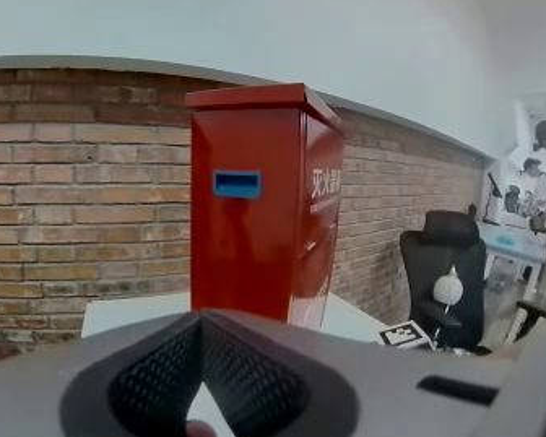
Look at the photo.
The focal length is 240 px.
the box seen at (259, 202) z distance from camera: 33.6 centimetres
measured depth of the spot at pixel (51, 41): 31.1 centimetres
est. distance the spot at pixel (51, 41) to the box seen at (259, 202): 58.8 centimetres
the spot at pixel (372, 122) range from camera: 116.3 centimetres
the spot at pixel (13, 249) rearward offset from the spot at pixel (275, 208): 11.8 centimetres
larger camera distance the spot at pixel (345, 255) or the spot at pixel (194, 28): The spot at pixel (345, 255)
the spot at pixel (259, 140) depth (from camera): 32.0 centimetres
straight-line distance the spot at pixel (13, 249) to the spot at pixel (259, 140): 74.1 centimetres
